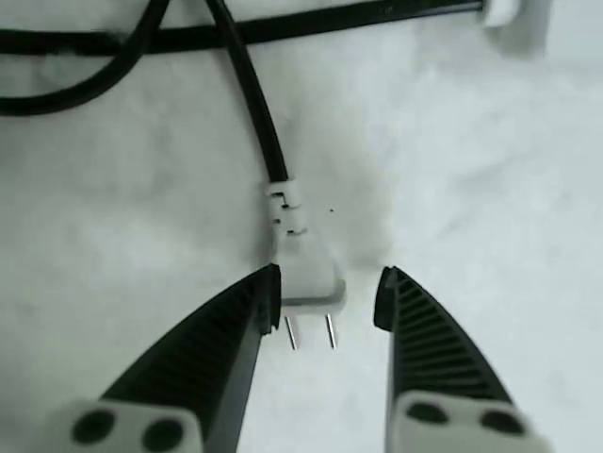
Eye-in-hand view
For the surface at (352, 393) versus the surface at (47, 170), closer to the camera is the surface at (47, 170).
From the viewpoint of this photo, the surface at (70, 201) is 123 mm away.
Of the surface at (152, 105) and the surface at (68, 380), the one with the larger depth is the surface at (68, 380).
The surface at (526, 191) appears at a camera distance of 119 mm.
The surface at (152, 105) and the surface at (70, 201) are 38 mm apart.
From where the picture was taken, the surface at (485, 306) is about 135 mm away.
